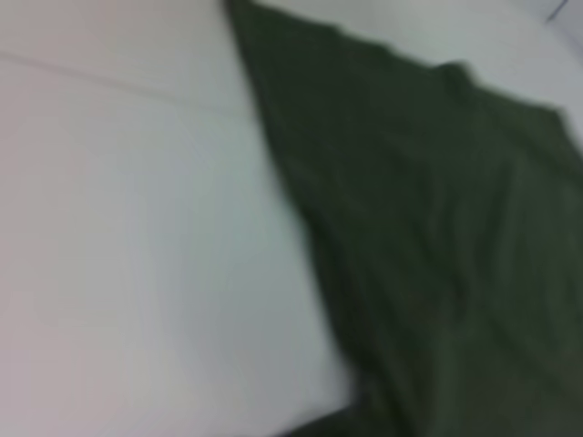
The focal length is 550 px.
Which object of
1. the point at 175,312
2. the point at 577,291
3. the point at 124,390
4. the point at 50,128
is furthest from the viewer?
the point at 577,291

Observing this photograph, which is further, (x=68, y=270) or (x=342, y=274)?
(x=342, y=274)

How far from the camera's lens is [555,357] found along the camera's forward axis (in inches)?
16.13

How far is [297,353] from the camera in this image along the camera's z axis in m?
0.299

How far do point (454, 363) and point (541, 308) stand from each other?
14.5 cm

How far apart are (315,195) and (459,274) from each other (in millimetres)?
126

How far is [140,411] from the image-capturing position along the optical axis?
0.776 feet

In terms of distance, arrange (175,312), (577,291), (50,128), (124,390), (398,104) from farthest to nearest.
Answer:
1. (398,104)
2. (577,291)
3. (50,128)
4. (175,312)
5. (124,390)

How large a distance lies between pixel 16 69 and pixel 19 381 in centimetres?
20.1

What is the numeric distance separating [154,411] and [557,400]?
275mm

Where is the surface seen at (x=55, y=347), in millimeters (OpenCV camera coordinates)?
(-97, 53, 237)

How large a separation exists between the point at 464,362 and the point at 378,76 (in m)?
0.344

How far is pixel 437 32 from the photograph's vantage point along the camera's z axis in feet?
2.727

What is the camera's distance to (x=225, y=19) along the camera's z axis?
512 mm

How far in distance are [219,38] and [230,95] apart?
0.079 m

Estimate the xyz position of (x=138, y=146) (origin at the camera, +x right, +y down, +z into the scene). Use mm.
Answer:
(-91, -47, 344)

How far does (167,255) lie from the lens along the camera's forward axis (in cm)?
29.8

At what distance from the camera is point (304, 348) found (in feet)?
0.997

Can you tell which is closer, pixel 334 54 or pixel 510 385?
pixel 510 385

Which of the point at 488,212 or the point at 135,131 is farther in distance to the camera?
the point at 488,212

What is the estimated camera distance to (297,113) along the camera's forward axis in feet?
1.512

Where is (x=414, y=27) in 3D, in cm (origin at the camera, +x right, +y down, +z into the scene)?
(18.1, -27.5, 78.8)

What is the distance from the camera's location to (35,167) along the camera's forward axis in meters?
0.294
